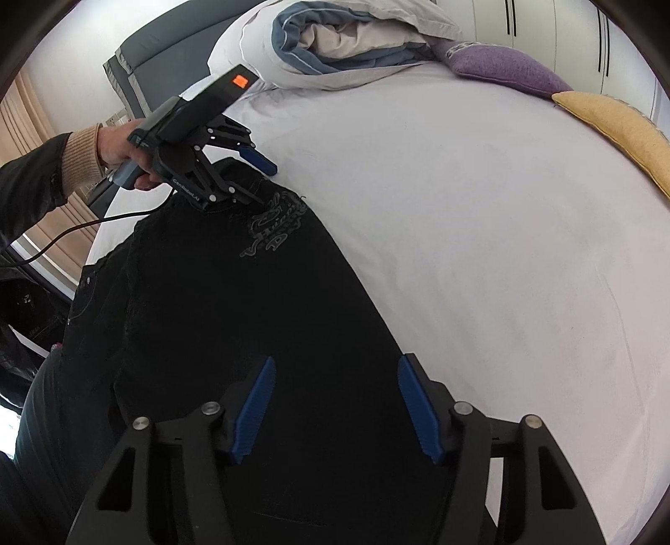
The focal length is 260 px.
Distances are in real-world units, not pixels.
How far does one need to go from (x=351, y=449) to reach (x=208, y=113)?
27.6cm

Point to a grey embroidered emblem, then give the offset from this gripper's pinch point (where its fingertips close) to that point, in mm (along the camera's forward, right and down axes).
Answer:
(274, 224), offset (110, -56, -95)

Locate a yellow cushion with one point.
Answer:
[620,130]

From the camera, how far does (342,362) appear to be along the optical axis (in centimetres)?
16.2

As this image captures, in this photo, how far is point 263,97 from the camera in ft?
1.75

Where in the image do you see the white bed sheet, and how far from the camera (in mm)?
[482, 235], 186 mm

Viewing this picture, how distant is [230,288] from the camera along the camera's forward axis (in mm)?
211

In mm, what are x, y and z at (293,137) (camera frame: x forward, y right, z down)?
(343, -59, -227)

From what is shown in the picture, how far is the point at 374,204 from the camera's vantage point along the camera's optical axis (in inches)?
9.11

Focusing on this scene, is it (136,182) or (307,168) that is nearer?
(136,182)

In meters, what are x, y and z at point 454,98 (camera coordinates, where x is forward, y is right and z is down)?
(0.331, 0.222, -0.338)

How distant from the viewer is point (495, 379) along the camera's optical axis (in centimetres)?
13.1

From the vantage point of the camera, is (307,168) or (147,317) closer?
(147,317)

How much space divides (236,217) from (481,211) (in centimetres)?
24.8

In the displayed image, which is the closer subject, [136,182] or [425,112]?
[136,182]

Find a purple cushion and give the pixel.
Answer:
[503,67]

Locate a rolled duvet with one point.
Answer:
(335,46)

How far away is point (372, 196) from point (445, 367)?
16.8cm

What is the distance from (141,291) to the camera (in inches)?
8.83

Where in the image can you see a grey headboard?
(138, 71)

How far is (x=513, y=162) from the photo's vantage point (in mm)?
221

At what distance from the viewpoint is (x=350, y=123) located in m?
0.33

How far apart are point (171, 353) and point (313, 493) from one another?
16.0cm
